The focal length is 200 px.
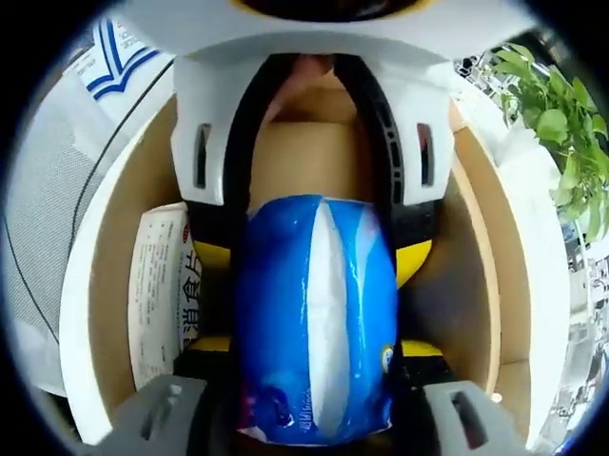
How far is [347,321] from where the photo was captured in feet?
0.243

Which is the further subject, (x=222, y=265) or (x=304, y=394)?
(x=222, y=265)

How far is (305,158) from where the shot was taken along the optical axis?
0.170m

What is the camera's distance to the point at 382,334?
0.077 m

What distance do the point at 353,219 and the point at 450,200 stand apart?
4.8cm

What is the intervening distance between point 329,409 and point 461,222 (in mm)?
99

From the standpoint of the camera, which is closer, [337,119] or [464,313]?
[464,313]

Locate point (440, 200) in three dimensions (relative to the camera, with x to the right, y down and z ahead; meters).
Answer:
(0.061, -0.021, 0.082)

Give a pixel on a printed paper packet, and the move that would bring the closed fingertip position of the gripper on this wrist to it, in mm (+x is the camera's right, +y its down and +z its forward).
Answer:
[157,286], offset (-77, -38, -65)

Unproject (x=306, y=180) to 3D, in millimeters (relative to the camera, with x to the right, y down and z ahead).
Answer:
(-7, -53, 161)

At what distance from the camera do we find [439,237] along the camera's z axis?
85mm

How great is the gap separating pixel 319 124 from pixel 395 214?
6.55 inches

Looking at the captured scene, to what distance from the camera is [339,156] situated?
17.6 centimetres

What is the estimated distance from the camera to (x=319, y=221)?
0.083 m

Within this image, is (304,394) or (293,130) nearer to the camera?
(304,394)

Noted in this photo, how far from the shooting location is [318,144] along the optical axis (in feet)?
0.585

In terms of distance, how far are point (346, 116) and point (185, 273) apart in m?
0.206

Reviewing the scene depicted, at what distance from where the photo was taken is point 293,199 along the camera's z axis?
8.9 centimetres
